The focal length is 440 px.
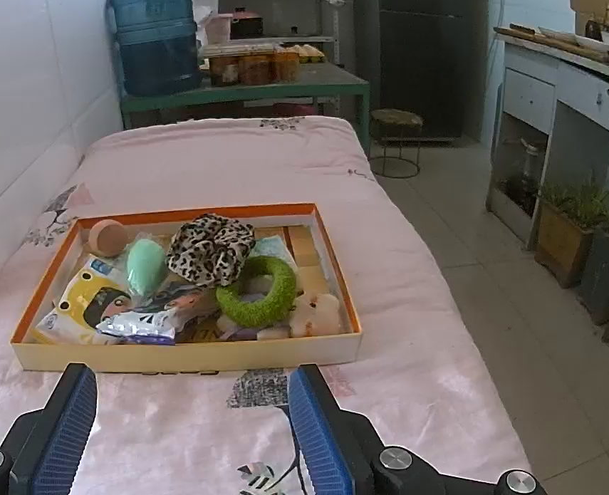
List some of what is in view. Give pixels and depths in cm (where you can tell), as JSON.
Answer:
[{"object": "mint green sponge", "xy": [149, 265], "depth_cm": 38.3}, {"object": "dark fridge", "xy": [407, 14], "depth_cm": 211.7}, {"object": "green fuzzy ring", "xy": [258, 293]}, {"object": "shallow box", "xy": [183, 360], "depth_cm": 33.5}, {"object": "round peach sponge", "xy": [106, 236], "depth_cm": 42.2}, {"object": "leopard scrunchie", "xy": [209, 249], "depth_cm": 38.2}]

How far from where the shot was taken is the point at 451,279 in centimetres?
139.9

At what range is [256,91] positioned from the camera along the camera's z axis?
52.18 inches

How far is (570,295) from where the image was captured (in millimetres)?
1318

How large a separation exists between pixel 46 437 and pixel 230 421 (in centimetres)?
24.8

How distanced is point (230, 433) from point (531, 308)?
1.249 metres

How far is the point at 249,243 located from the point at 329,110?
2204mm

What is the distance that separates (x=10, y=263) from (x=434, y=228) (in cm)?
150.7

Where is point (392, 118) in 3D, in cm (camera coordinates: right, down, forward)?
(44.5, -61.4, 205.1)

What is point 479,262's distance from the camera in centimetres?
148.1

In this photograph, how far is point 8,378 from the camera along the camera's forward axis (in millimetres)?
312

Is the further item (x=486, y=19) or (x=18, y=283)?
(x=486, y=19)

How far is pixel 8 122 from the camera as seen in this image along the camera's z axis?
52.0 cm

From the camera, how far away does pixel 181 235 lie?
0.398 metres

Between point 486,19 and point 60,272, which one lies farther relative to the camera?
point 486,19

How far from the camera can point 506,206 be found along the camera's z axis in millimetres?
1690

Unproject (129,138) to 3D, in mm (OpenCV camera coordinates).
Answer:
(-360, -234, 853)

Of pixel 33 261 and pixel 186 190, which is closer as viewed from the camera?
pixel 33 261
